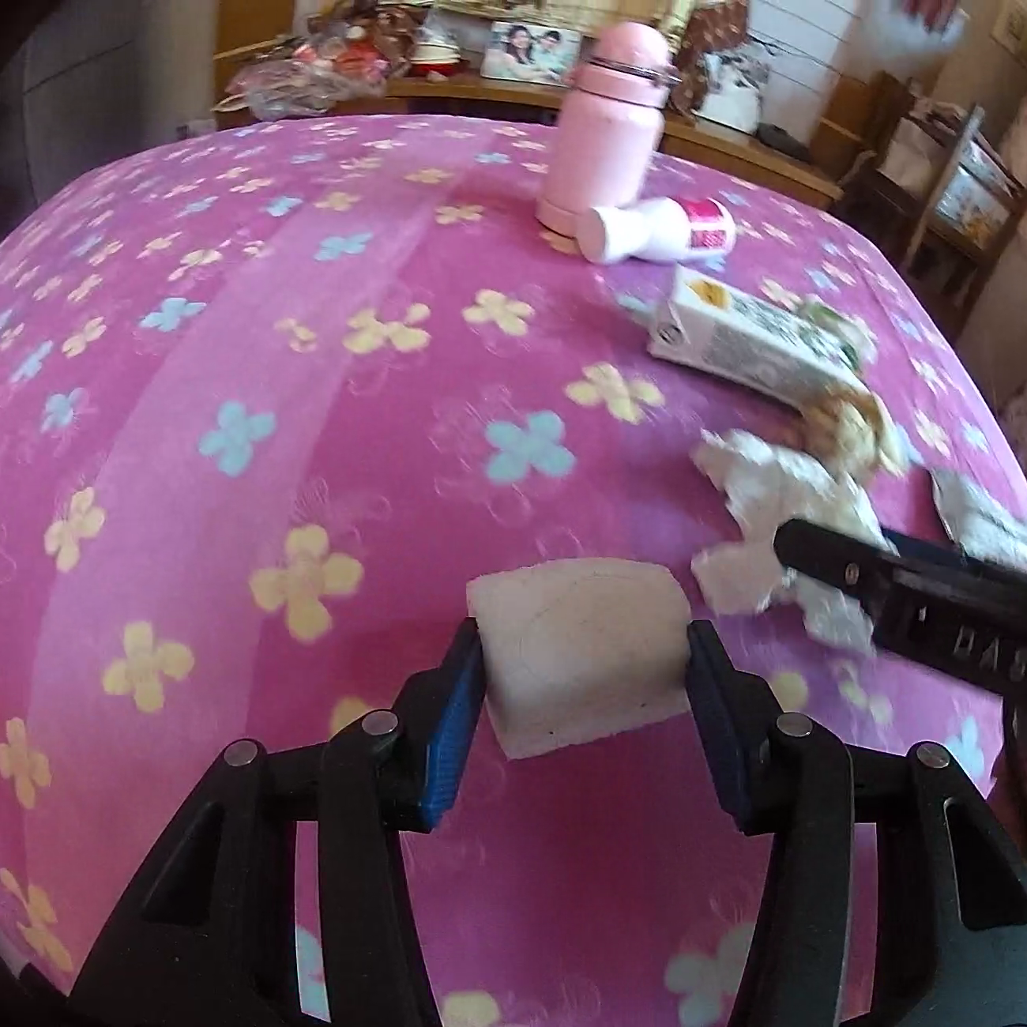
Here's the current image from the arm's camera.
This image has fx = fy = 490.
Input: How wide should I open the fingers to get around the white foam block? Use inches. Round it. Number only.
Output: 2
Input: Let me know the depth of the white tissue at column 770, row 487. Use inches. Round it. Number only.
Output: 7
